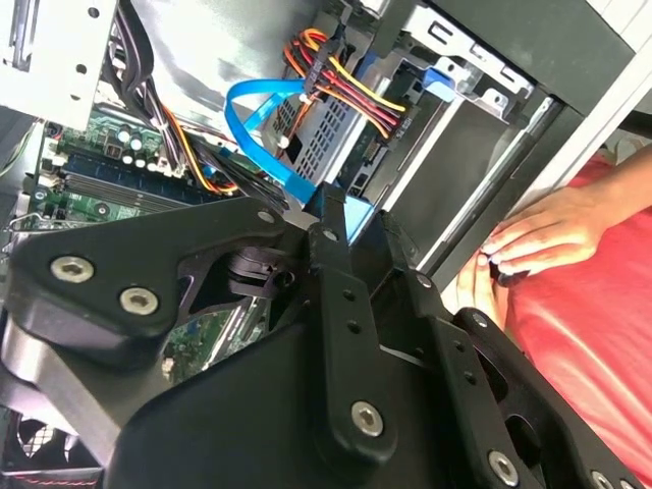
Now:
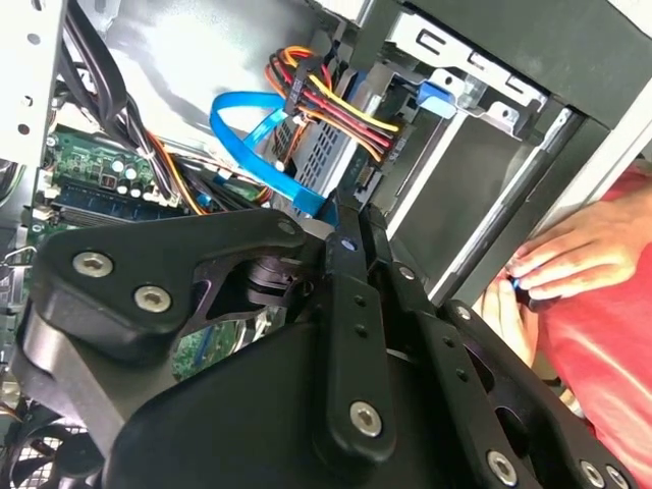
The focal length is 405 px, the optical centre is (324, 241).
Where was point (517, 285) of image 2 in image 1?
[490, 260]
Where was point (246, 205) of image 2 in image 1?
[250, 177]
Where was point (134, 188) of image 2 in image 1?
[139, 159]
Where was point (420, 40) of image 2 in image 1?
[431, 30]
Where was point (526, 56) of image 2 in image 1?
[519, 49]
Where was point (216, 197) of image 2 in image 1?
[223, 168]
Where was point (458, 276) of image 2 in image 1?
[448, 244]
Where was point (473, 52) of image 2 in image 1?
[475, 43]
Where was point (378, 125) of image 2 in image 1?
[387, 105]
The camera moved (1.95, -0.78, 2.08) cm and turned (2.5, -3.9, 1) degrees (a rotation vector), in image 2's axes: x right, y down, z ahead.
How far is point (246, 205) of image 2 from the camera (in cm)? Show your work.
Match in image 1: (250, 177)
Lens distortion: small
Corrected for the turn = (250, 177) rotated by (-2.5, 3.9, -1) degrees = (278, 197)
Disparity in x = 278 − 246 = 32 px
Pixels from centre = 278 − 324 = -46 px
Depth = (focal length × move right − pixels from centre × move ahead) ÷ disparity = (405 × 1.95 − (-46) × 2.08) ÷ 32 = (789.75 − (-95.68)) ÷ 32 = 885.43 ÷ 32 = 27.7 cm
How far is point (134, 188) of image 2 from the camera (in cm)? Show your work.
Match in image 1: (139, 159)
Lens distortion: small
Corrected for the turn = (139, 159) rotated by (-2.5, 3.9, -1) degrees = (171, 182)
Disparity in x = 171 − 134 = 37 px
Pixels from centre = 171 − 324 = -153 px
Depth = (focal length × move right − pixels from centre × move ahead) ÷ disparity = (405 × 1.95 − (-153) × 2.08) ÷ 37 = (789.75 − (-318.24)) ÷ 37 = 1107.99 ÷ 37 = 29.9 cm
